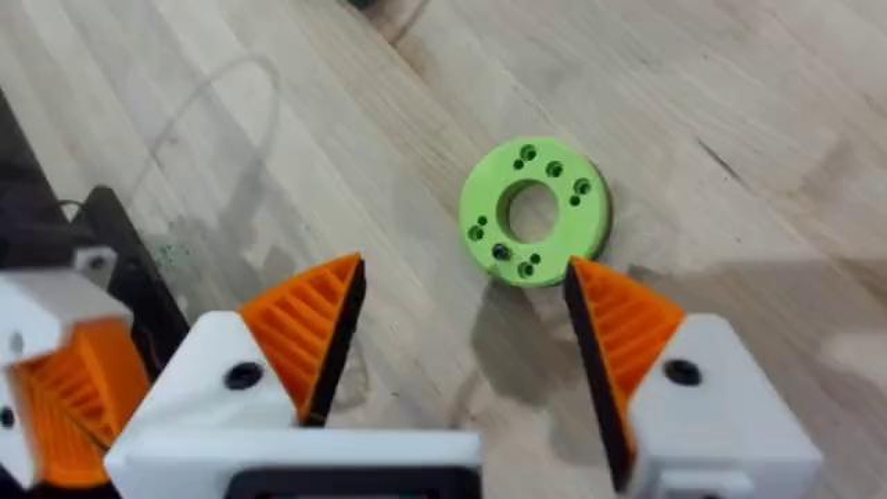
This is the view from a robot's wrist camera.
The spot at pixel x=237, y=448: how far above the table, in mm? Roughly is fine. It's 235mm up.
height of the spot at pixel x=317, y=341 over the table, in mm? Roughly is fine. Its height is 195mm.
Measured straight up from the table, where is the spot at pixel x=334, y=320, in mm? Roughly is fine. It's 187mm up.
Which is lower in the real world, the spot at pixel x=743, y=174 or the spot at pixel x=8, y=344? It's the spot at pixel x=743, y=174.
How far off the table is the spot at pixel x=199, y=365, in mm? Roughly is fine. It's 219mm up.
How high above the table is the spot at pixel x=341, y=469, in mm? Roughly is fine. Its height is 231mm.
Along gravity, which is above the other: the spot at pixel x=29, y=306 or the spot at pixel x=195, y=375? It's the spot at pixel x=195, y=375.
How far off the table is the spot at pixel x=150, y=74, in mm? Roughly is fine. Its height is 0mm.
